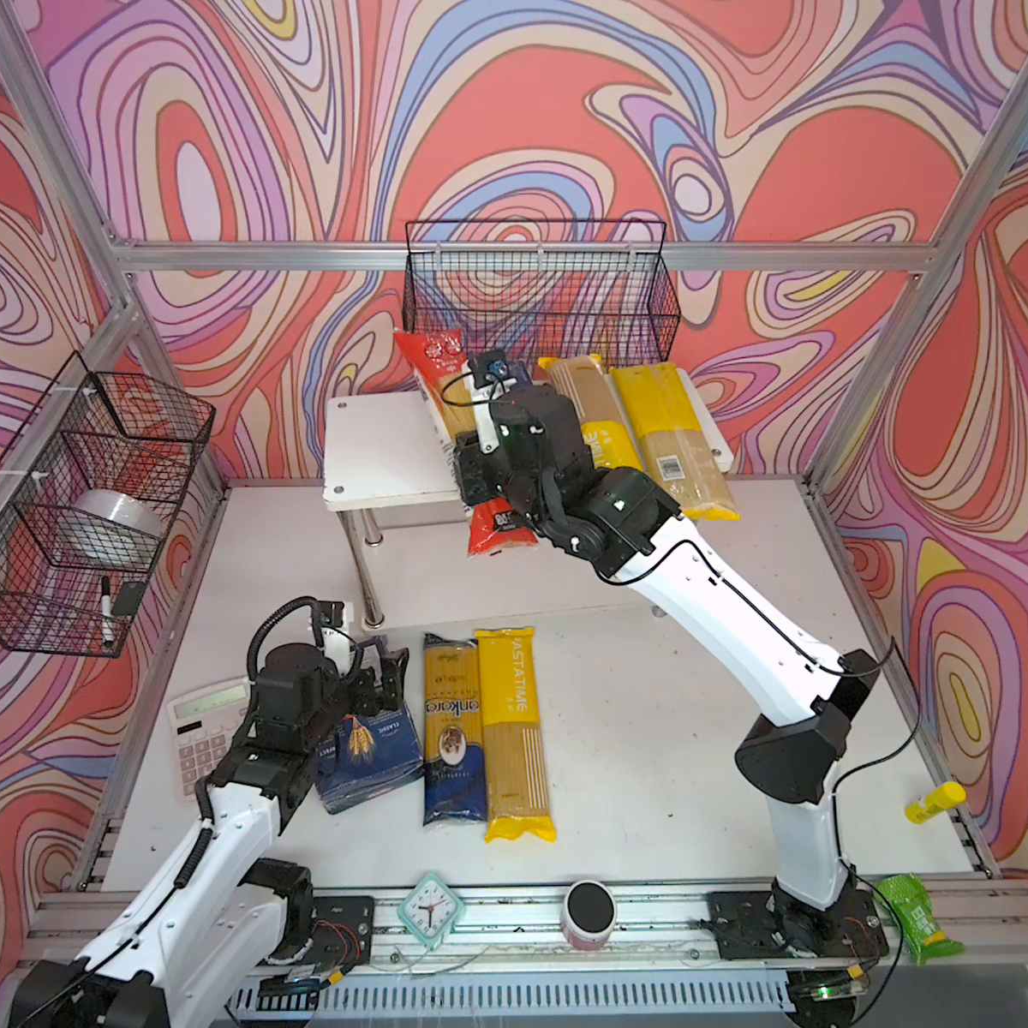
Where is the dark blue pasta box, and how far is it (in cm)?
(368, 754), 82.0 cm
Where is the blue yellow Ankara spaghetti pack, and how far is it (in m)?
(457, 774), 0.846 m
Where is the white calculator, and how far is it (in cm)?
(204, 721), 89.1 cm
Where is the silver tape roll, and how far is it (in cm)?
(141, 514), 74.7 cm
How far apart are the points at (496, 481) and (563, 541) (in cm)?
12.1
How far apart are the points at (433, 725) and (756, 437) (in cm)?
82.8
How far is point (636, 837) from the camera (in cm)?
82.3
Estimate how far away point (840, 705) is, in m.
0.537
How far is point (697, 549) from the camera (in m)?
0.481
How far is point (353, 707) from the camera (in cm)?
75.1
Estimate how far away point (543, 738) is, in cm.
89.8
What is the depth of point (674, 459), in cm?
73.8
